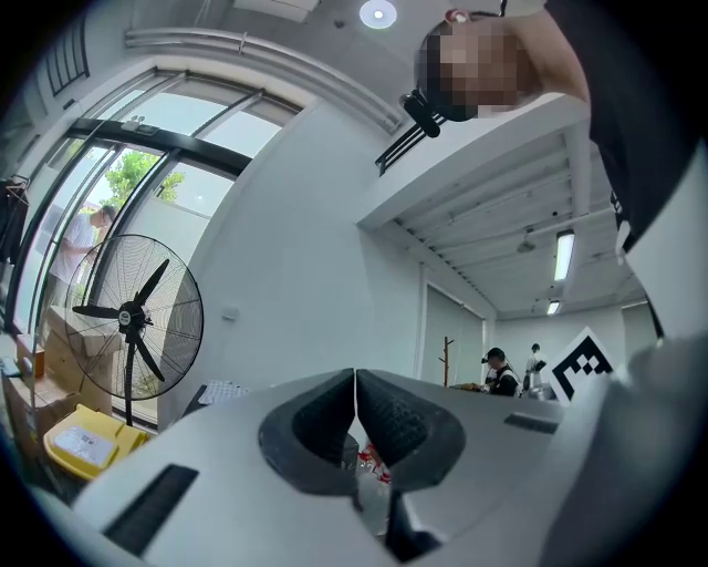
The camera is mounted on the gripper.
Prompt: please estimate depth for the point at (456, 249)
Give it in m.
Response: 2.253 m.

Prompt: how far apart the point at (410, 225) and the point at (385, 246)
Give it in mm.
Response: 452 mm.

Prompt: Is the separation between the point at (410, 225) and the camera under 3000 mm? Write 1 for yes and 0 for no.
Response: 1

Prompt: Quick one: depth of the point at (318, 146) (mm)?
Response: 1729 mm.

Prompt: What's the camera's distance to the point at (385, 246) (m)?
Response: 2.012 m.

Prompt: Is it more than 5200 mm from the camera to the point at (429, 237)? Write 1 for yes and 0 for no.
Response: 0

